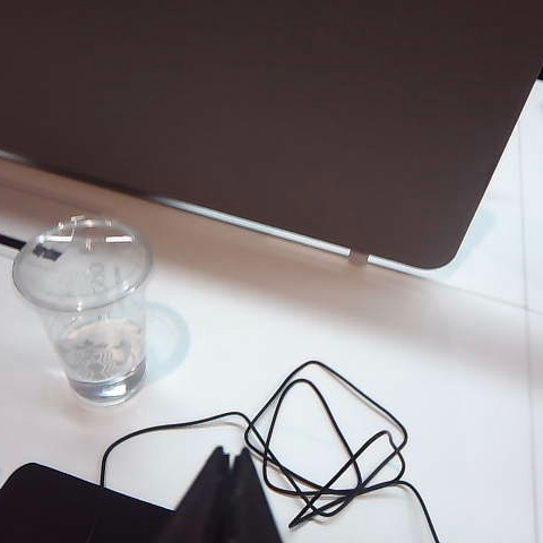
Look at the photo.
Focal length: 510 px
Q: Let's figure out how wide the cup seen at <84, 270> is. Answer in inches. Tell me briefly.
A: The true width of the cup seen at <84, 270> is 3.2 in.
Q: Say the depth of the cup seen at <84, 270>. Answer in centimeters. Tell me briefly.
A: In this image, the depth of the cup seen at <84, 270> is roughly 36.9 cm.
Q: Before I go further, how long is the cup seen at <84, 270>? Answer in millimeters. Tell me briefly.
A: Measured along its longest side, the cup seen at <84, 270> is about 151 mm.
